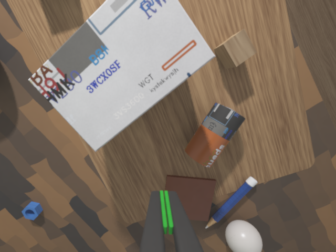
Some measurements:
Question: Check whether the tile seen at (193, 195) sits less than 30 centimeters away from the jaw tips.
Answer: yep

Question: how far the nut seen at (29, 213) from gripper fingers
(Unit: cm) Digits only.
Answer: 22.2

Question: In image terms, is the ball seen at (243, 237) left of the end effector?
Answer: nope

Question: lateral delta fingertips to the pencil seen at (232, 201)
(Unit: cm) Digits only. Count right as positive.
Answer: 9.5

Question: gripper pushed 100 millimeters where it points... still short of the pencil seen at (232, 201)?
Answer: nope

